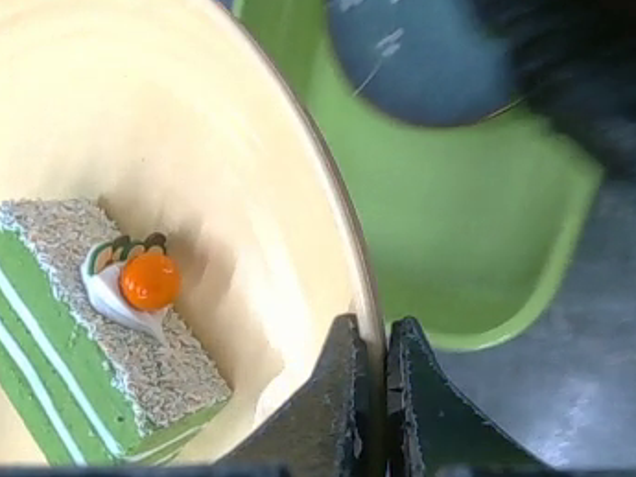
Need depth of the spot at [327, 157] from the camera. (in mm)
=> around 127 mm
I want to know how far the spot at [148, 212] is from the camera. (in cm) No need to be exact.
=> around 18 cm
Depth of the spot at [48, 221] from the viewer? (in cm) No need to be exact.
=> around 17 cm
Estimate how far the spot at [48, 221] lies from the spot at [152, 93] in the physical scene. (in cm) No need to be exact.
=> around 4 cm
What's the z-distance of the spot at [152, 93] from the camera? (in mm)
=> around 178 mm
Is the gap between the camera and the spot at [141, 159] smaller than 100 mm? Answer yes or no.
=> no
